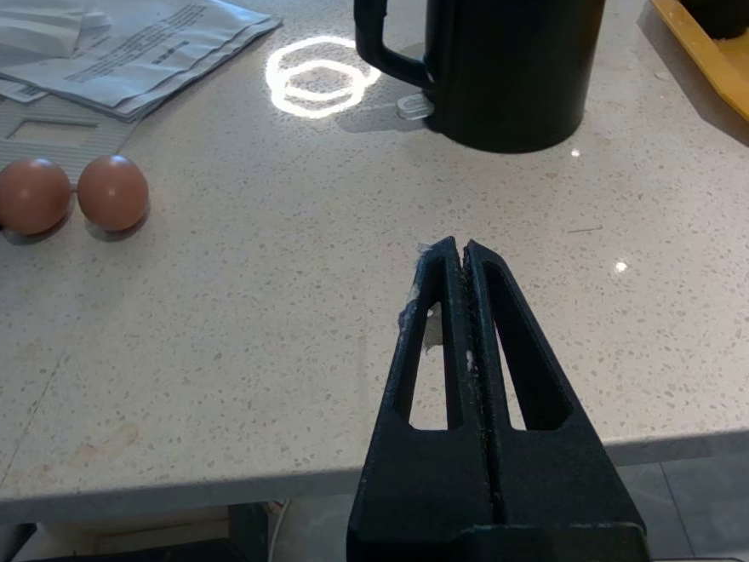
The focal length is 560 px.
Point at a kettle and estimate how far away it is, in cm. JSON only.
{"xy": [500, 74], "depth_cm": 40.0}
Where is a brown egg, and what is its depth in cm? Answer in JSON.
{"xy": [31, 186], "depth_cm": 37.5}
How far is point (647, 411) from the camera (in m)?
0.303
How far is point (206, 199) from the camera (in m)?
0.416
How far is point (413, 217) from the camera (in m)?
0.402
